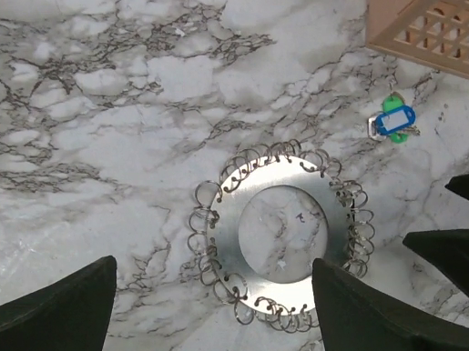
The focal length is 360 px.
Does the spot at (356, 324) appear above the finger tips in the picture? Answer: No.
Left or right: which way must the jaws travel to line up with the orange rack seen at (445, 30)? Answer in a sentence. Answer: Horizontally, the orange rack seen at (445, 30) is offset from the gripper to the right.
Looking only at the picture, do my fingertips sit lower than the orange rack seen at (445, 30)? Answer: Yes.
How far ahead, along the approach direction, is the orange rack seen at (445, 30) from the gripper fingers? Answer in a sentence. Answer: The along-axis distance from the fingertips to the orange rack seen at (445, 30) works out to 27.5cm.
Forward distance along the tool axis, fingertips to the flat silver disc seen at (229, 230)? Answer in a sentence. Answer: The fingertips would draw even with the flat silver disc seen at (229, 230) after a forward move of 10.7cm.
